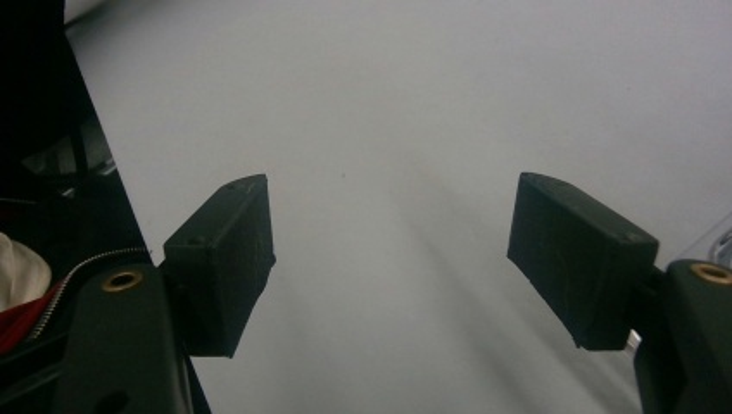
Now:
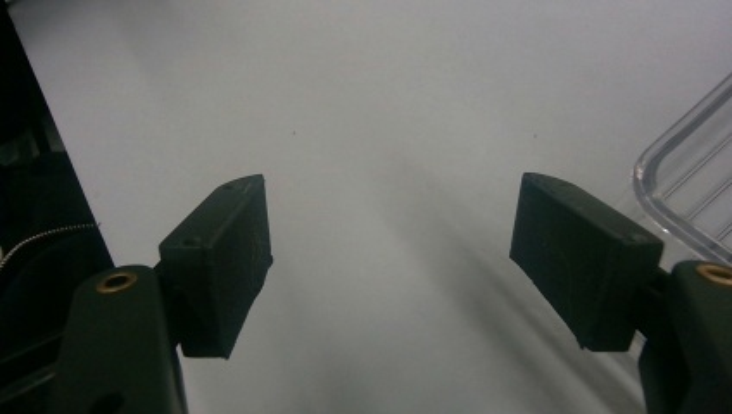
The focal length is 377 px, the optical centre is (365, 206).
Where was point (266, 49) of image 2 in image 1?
[320, 91]
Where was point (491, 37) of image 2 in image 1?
[541, 93]
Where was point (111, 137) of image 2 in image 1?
[167, 166]
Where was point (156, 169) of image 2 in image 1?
hidden
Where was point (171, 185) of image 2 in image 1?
hidden
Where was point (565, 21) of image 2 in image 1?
[614, 82]
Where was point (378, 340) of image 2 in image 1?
[434, 386]
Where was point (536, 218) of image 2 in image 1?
on the gripper
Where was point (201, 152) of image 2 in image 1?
hidden
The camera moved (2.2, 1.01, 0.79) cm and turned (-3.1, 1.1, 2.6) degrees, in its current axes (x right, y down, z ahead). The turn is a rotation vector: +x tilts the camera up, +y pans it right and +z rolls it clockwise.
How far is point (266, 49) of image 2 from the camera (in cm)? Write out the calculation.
In image 1: (320, 91)
Lens distortion: small
Without the rotation = (320, 91) rotated by (3.1, -1.1, -2.6) degrees = (306, 70)
Disparity in x = 306 − 266 = 40 px
Pixels from centre = 306 − 365 = -59 px
Depth = (focal length × move right − pixels from centre × move ahead) / disparity = (377 × 2.2 − (-59) × 0.79) / 40 = (829.4 − (-46.61)) / 40 = 876.01 / 40 = 21.9 cm
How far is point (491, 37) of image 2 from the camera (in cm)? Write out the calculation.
In image 1: (541, 93)
Lens distortion: small
Without the rotation = (541, 93) rotated by (3.1, -1.1, -2.6) degrees = (530, 64)
Disparity in x = 530 − 491 = 39 px
Pixels from centre = 530 − 365 = 165 px
Depth = (focal length × move right − pixels from centre × move ahead) / disparity = (377 × 2.2 − 165 × 0.79) / 39 = (829.4 − 130.35) / 39 = 699.05 / 39 = 17.9 cm
